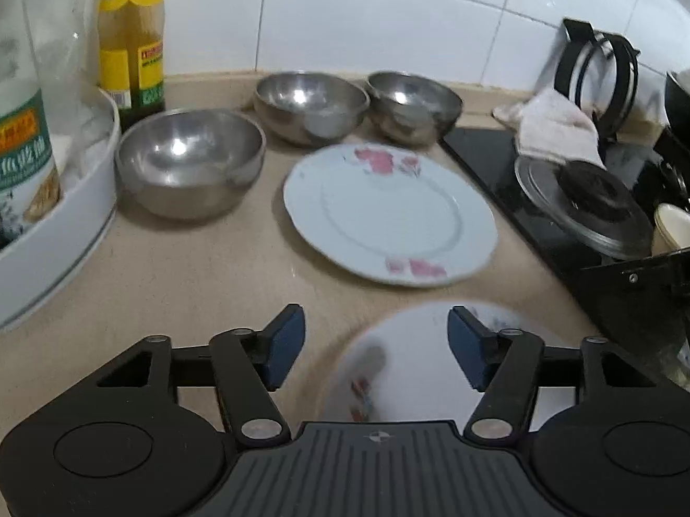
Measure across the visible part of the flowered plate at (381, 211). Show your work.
True span ≈ 17.2 cm
Opposite edges: (290, 173), (489, 257)
Span in the image = √((489 - 290)² + (257 - 173)²) = 216 px
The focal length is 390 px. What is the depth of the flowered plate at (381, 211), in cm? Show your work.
Distance from the camera = focal length · true span / span in the image = 390 · 17.2 / 216 = 31.1 cm
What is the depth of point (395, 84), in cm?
44.1
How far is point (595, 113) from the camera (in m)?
0.651
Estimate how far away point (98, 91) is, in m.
0.276
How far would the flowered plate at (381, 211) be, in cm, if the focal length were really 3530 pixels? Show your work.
Distance from the camera = focal length · true span / span in the image = 3530 · 17.2 / 216 = 281.1 cm
